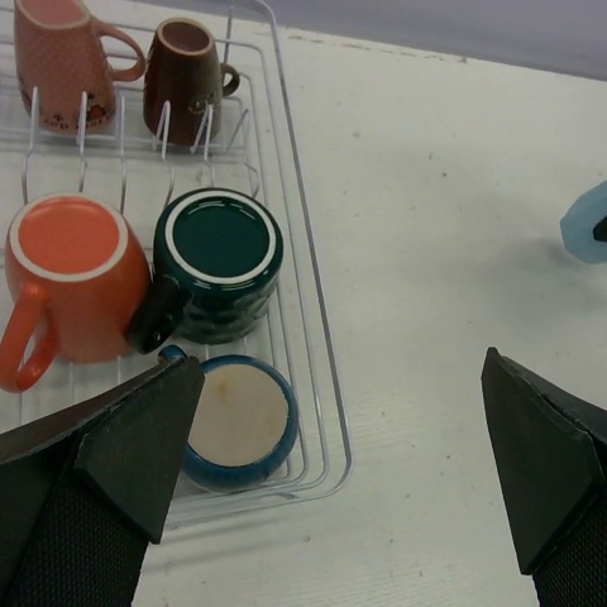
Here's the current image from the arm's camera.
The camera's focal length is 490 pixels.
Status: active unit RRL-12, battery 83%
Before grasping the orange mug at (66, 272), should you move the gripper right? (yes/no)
No.
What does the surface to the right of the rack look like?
It is a flat, whitish surface with small marks and specks.
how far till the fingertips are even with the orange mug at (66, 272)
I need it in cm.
10 centimeters.
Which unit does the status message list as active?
RRL-12
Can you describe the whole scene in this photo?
Several mugs in different colours, including orange, dark green, blue, pink and brown, sit in a white wire rack on a pale surface. Black gripper fingers reach in from the lower left and right, and part of a light blue object shows at the right edge.
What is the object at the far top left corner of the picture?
It is a pink mug with a handle on its right side.
